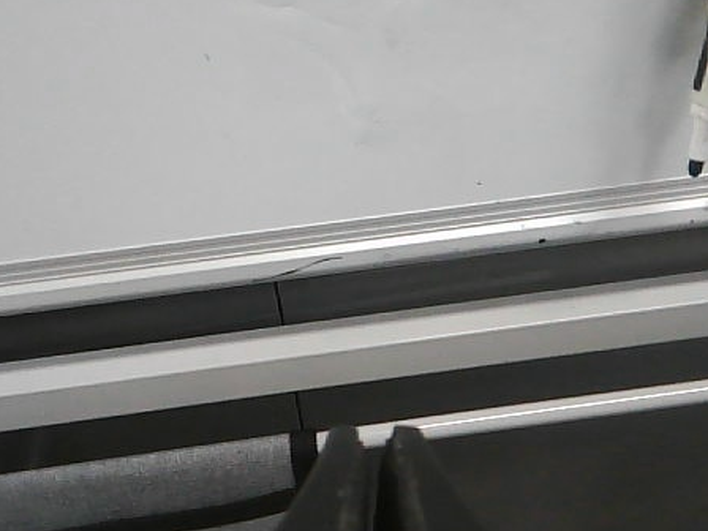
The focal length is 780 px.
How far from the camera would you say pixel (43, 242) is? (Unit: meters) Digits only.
0.269
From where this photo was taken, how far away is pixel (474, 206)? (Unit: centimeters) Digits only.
27.5
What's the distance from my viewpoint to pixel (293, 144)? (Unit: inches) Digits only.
10.1
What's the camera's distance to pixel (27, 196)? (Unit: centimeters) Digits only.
25.9
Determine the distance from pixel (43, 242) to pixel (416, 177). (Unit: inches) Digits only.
5.1
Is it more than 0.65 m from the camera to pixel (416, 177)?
no
